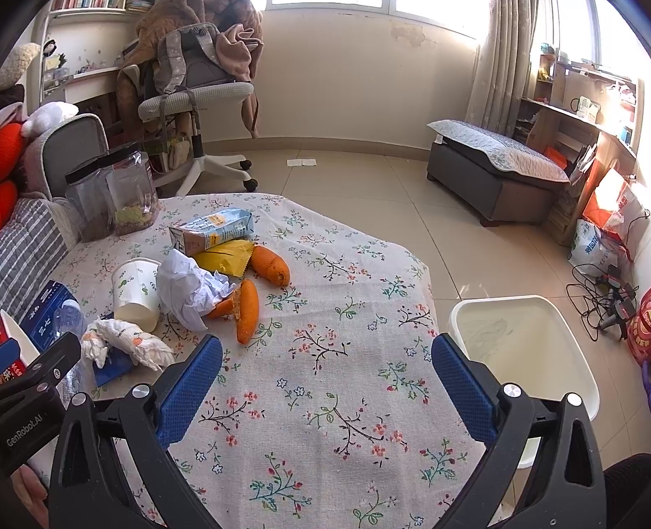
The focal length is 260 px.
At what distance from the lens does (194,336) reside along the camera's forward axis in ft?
0.793

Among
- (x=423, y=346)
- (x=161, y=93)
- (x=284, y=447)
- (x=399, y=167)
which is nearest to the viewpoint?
(x=284, y=447)

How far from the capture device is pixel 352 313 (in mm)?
265

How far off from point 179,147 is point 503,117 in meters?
2.127

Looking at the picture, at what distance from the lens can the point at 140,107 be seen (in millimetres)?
639

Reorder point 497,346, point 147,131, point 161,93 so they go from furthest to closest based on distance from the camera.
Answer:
point 147,131
point 161,93
point 497,346

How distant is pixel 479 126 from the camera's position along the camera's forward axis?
4.056 feet

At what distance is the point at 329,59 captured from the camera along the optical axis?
49.73 inches

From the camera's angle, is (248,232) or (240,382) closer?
(240,382)

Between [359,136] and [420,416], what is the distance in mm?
1764

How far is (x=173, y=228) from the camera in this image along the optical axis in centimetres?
29.4

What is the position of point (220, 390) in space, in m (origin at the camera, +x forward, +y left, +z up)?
(0.198, 0.095, -0.113)

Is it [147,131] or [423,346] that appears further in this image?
[147,131]

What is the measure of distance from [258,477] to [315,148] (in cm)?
179.7

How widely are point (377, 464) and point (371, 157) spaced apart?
1.698 meters

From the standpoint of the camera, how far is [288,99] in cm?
145.1

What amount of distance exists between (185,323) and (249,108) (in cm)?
120.8

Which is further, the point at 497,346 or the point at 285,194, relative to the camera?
the point at 285,194

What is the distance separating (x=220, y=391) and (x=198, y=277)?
0.359 feet

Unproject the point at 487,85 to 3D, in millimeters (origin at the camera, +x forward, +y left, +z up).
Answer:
(1040, -978, 1092)

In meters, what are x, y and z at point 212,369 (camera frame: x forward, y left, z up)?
(0.095, 0.048, -0.044)

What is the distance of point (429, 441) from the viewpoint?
0.160 metres

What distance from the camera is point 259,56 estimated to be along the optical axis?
0.863 m
